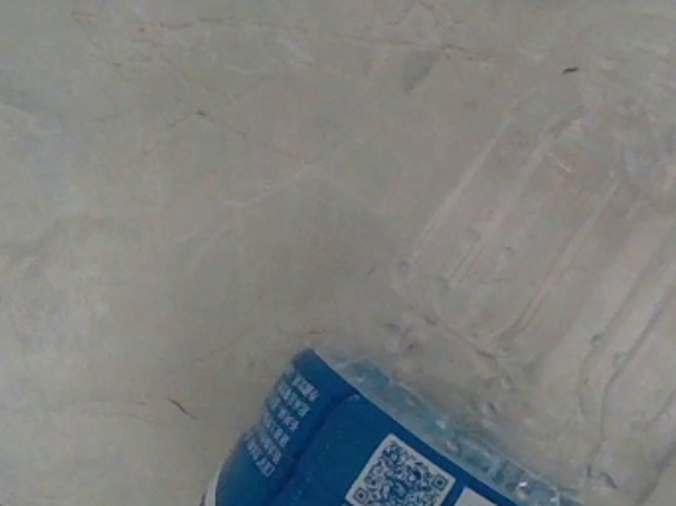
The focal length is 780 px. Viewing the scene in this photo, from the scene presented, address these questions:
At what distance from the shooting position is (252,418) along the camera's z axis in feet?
0.549

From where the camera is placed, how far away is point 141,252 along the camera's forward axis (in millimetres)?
168

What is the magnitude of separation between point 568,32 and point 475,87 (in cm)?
2.4

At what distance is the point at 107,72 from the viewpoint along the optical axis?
16.9cm

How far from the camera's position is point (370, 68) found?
6.66 inches

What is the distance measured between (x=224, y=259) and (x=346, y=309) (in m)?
0.028

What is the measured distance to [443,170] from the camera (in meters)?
0.168

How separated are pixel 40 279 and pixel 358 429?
3.50 inches

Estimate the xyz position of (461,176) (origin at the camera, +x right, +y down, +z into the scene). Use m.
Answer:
(0.027, -0.016, 0.168)

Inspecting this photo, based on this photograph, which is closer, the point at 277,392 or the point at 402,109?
the point at 277,392

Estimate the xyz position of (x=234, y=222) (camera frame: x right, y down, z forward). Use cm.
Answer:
(-2.2, -0.6, 16.8)

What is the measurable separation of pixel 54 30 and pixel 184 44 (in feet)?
0.087

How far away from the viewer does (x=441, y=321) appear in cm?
16.3

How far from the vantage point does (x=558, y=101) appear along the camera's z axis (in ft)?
0.553

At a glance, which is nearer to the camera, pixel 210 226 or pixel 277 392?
pixel 277 392

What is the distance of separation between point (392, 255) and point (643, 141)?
61 millimetres

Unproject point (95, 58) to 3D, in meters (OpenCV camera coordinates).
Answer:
(-0.050, -0.040, 0.169)

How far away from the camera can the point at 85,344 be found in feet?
0.551

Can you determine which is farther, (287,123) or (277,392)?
(287,123)

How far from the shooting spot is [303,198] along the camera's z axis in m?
0.168

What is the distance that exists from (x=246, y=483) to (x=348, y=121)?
82 millimetres
